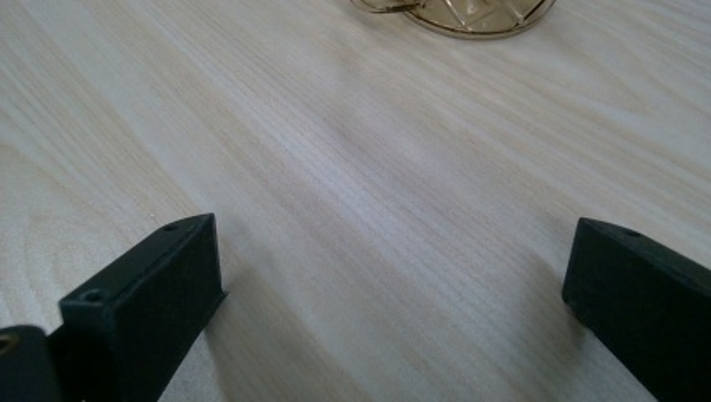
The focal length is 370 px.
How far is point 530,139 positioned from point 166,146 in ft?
0.398

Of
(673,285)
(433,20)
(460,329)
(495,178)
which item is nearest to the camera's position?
(673,285)

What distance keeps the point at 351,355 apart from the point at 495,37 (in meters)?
0.129

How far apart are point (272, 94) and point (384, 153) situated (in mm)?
46

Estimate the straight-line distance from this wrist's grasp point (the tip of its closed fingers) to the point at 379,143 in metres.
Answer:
0.029

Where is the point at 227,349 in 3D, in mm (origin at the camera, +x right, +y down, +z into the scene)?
(-32, 38, 93)

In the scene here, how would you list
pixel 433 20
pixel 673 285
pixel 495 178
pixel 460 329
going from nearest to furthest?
pixel 673 285
pixel 460 329
pixel 495 178
pixel 433 20

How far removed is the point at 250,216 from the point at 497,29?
0.382 feet

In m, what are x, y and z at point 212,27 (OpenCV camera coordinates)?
(-0.057, -0.070, 0.145)

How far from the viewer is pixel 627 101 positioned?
0.130 meters

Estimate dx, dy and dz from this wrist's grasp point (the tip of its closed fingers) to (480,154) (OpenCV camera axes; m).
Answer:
(0.032, -0.024, 0.007)

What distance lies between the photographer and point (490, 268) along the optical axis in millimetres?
103

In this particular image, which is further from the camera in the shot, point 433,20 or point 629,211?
point 433,20

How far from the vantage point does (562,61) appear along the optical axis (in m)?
0.139

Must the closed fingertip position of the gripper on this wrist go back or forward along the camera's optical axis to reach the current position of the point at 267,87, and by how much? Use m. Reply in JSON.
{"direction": "forward", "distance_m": 0.019}

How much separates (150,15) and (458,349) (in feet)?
0.549

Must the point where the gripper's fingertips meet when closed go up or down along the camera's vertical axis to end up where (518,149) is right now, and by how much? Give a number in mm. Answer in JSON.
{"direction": "up", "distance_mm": 26}

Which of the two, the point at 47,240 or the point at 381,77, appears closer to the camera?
the point at 47,240

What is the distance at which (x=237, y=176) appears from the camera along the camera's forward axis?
11.5 centimetres

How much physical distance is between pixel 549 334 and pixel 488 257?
25 millimetres

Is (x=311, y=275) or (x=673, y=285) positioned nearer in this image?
(x=673, y=285)

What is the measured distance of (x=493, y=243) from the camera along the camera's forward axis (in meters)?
0.106

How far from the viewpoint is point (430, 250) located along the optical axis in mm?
105

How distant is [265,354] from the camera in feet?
0.303

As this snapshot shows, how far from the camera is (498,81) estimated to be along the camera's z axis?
0.133 m

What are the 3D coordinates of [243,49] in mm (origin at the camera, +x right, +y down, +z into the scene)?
(-42, -59, 139)

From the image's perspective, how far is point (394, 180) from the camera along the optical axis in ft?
0.377
